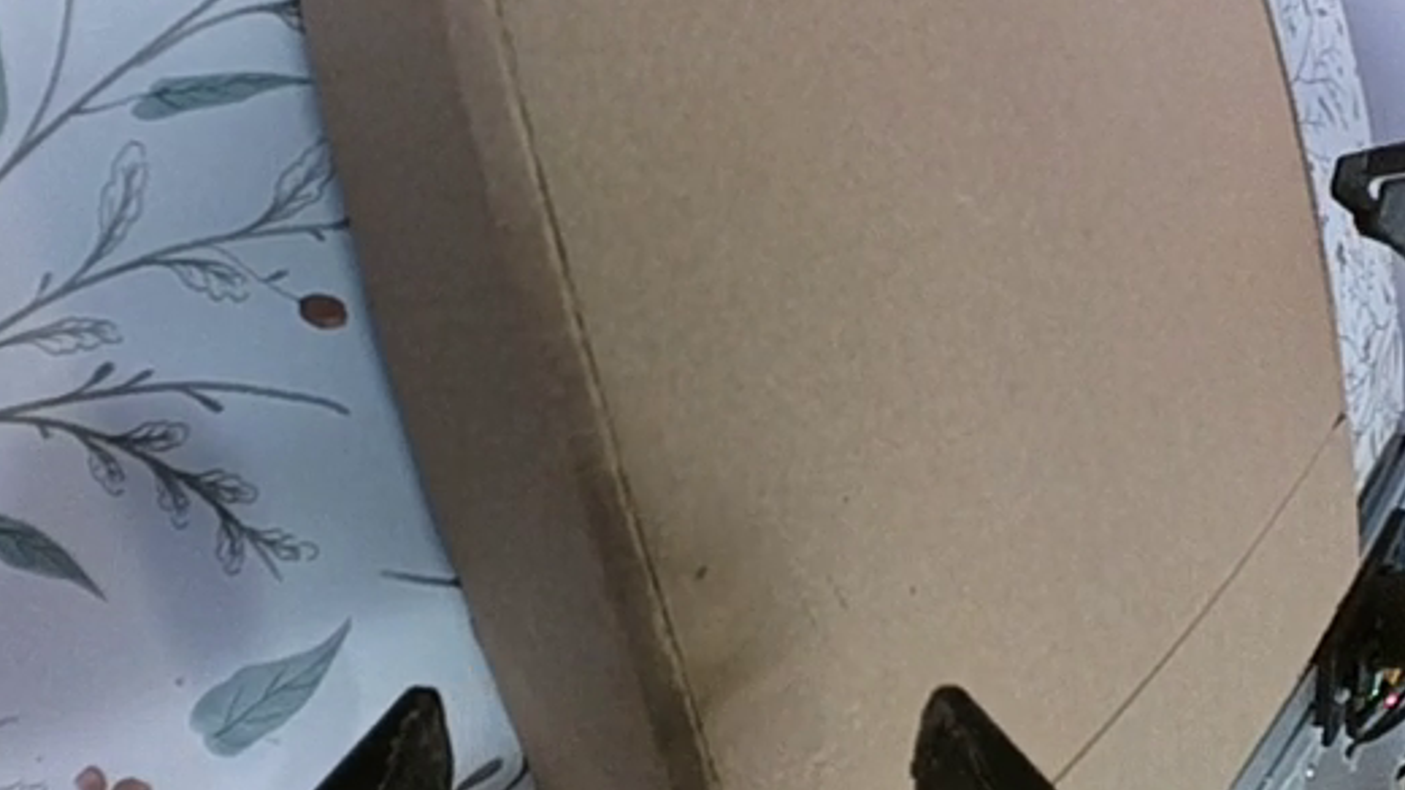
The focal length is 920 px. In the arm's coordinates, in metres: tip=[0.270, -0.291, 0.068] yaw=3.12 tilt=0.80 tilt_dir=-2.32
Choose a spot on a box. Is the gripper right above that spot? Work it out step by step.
Box: at (813, 133)
Going straight down, the gripper lands at: (631, 711)
Error right in the image ≈ 0.024 m
Error up in the image ≈ 0.073 m
Image right, in the arm's axes = (cos(yaw), sin(yaw)) = (cos(3.12), sin(3.12)) = (-1.000, 0.022)
Image up, in the arm's axes = (-sin(yaw), cos(yaw)) = (-0.022, -1.000)
Move = error right · image right + error up · image up = 0.024 · (-1.000, 0.022) + 0.073 · (-0.022, -1.000) = (-0.026, -0.072) m
Target = tip + move = (0.270, -0.291) + (-0.026, -0.072) = (0.244, -0.363) m
Distance to move = √((-0.026)² + (-0.072)²) = 0.077 m
Lined up (within 0.02 m)? 0.077 ≥ 0.02, so no
